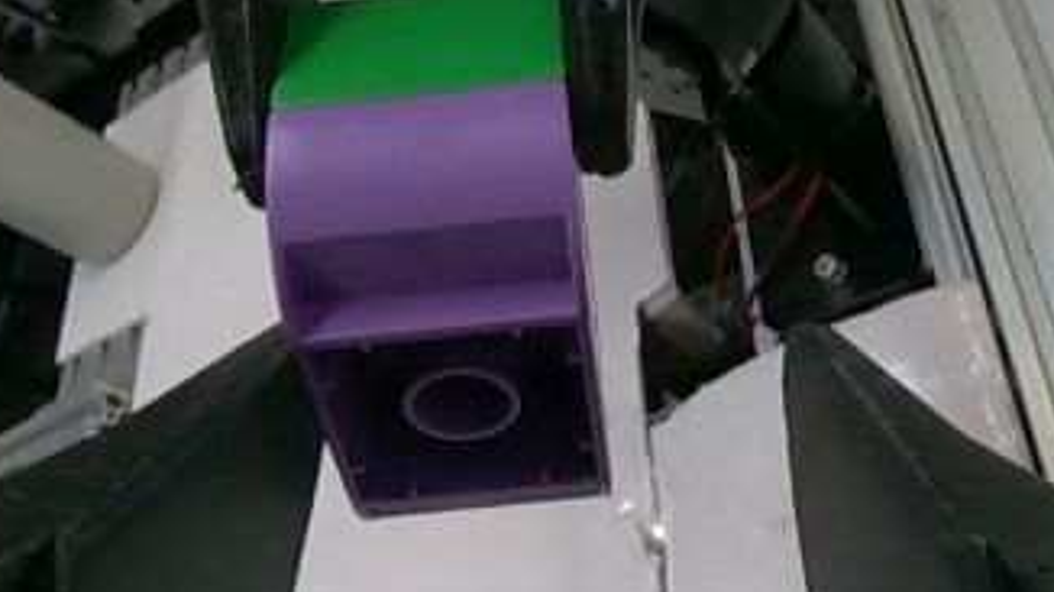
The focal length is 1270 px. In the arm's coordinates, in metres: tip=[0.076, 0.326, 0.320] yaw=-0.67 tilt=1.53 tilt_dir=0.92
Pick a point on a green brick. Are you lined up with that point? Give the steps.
Green brick: pixel (454, 37)
Where the gripper would land if lowered straight down: (550, 351)
Error right in the image ~ 0.008 m (measured in the arm's xy plane; from this camera angle, the point appears left of the landing spot)
Error up in the image ~ 0.022 m
Image right, in the arm's axes = (cos(yaw), sin(yaw)) = (cos(-0.67), sin(-0.67)) = (0.784, -0.621)
Image up, in the arm's axes = (-sin(yaw), cos(yaw)) = (0.621, 0.784)
Move = error right * image right + error up * image up = 0.008 * (0.784, -0.621) + 0.022 * (0.621, 0.784) = (0.020, 0.012) m
Goal = tip + move = (0.076, 0.326) + (0.020, 0.012) = (0.096, 0.338) m
Length of the move = sqrt(0.020**2 + 0.012**2) = 0.023 m
Lined up (within 0.02 m)? 0.023 >= 0.02, so no
